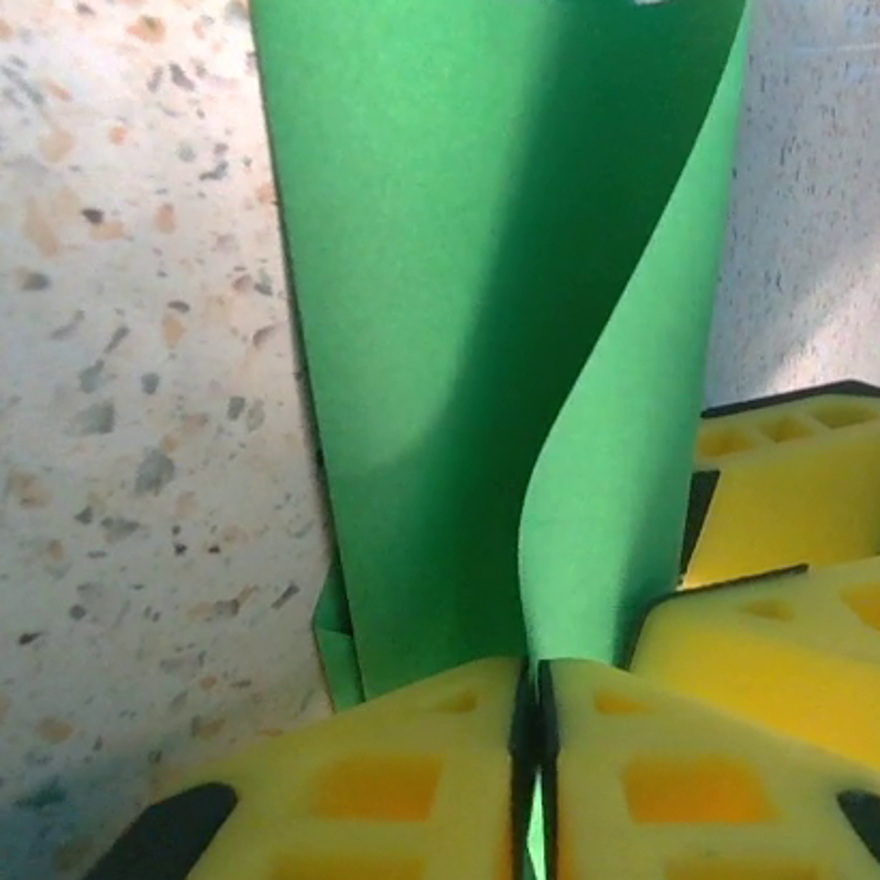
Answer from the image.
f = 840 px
* **finger alignment to the green paper sheet located at (504, 163):** 0.004 m to the left / 0.053 m up
* **the green paper sheet located at (504, 163) depth estimate:** 0.094 m
